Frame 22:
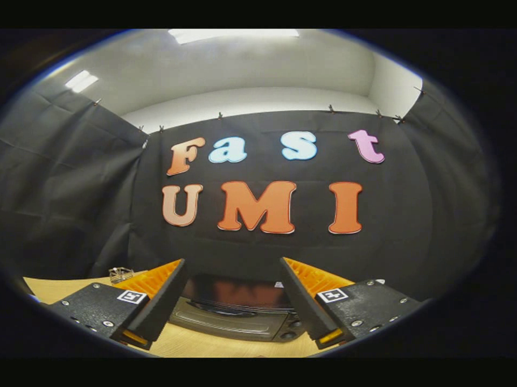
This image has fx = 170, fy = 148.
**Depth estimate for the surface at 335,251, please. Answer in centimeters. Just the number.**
67.0

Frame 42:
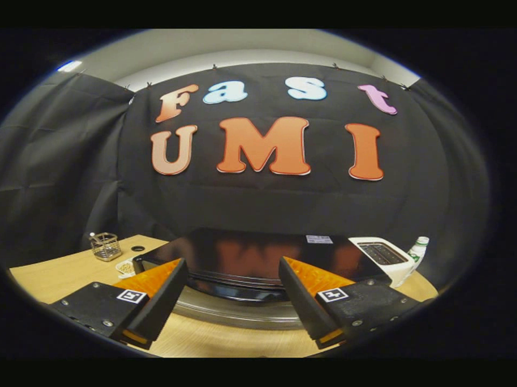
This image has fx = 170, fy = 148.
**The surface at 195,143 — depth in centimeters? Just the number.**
70.6

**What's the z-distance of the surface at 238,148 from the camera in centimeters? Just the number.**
67.1

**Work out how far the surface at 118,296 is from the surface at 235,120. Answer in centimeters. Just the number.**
74.6

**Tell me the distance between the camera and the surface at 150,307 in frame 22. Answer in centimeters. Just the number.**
5.6

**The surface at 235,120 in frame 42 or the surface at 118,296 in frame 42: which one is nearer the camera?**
surface at 118,296 in frame 42

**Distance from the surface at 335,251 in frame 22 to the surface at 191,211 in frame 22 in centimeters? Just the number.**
73.6

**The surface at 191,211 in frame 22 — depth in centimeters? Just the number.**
85.0

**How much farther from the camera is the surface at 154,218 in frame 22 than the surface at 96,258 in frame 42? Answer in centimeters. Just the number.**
47.5

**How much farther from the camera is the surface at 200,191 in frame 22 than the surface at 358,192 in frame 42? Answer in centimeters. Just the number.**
26.5

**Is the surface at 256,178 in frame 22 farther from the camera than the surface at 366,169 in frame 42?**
Yes

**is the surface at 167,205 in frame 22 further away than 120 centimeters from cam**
No

